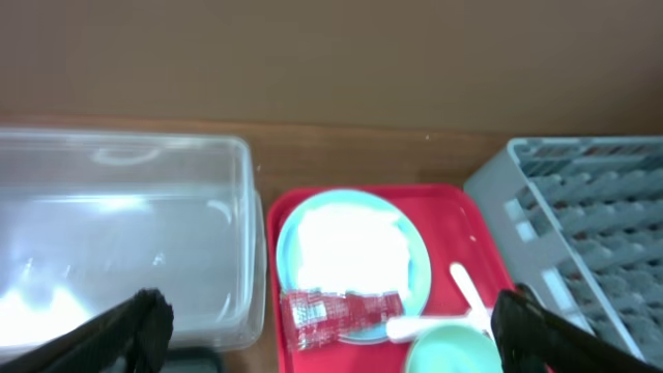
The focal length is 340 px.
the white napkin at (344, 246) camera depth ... 16.5 in.
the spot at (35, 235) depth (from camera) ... 13.7 in.
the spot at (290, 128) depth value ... 20.3 in.
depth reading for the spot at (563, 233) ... 14.9 in.
